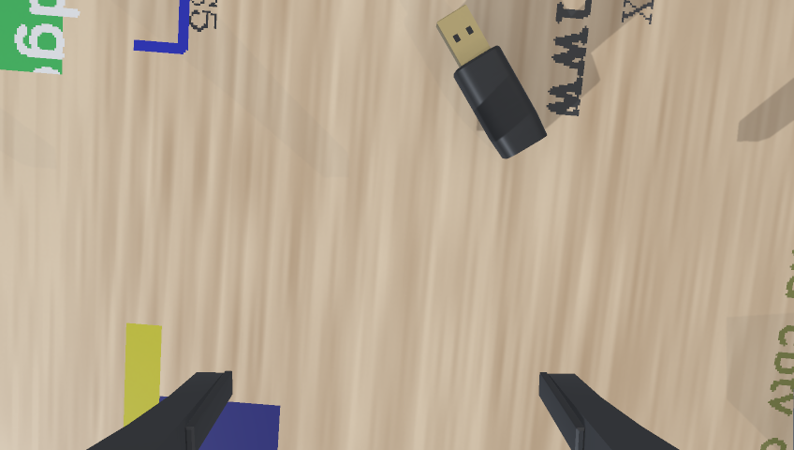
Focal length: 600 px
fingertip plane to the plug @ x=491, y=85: 30mm
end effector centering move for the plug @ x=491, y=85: 25mm to the right, then 60mm up
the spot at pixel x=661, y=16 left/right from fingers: 69mm to the right
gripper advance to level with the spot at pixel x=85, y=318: 44mm
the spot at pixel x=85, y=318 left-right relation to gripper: left
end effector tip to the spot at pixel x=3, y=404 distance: 117mm
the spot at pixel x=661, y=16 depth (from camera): 152mm
